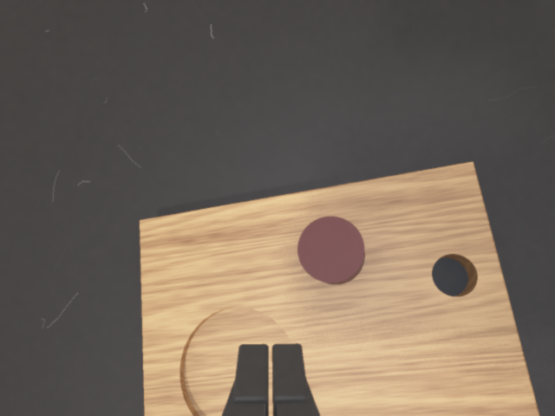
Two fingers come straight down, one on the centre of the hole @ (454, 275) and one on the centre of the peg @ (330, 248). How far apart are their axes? about 4 cm
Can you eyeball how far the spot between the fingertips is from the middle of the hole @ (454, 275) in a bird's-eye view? about 6 cm
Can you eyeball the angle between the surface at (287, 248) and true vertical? about 90 deg
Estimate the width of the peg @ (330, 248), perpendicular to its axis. about 2 cm
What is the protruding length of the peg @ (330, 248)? about 2 cm
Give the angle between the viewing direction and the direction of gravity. about 18 deg
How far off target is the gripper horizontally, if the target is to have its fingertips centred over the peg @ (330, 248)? about 3 cm
